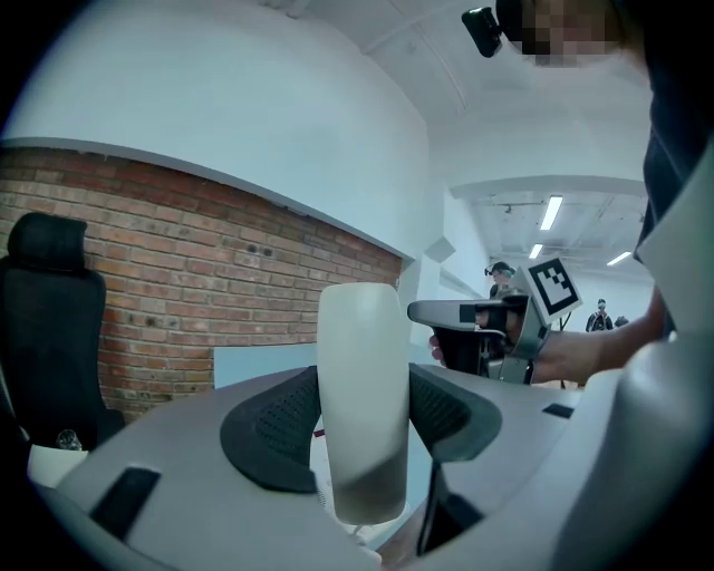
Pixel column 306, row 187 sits 659 millimeters from the camera.
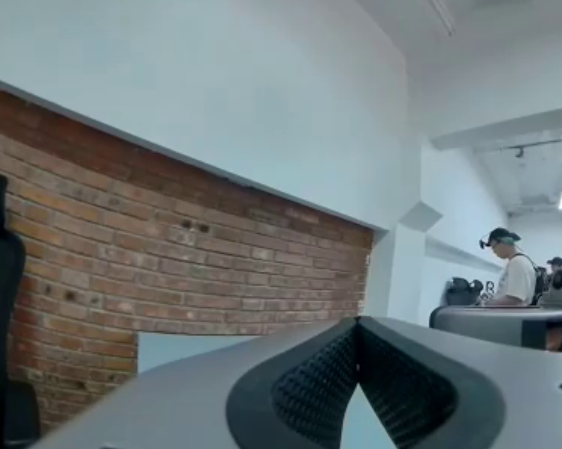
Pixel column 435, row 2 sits 1001 millimeters from the camera.
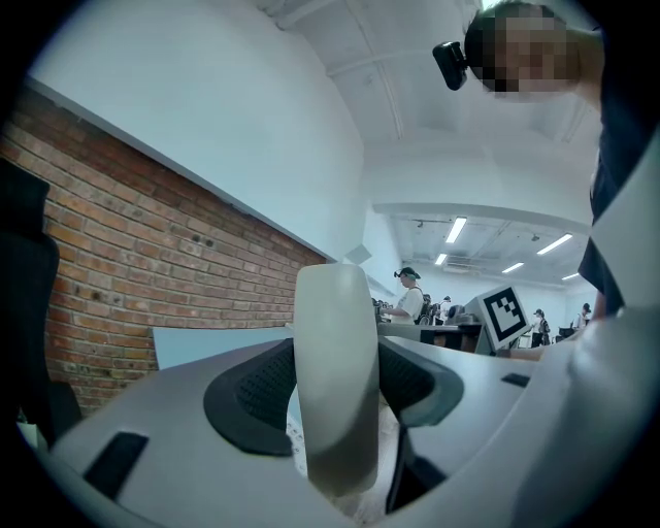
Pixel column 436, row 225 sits 3264 millimeters from the camera.
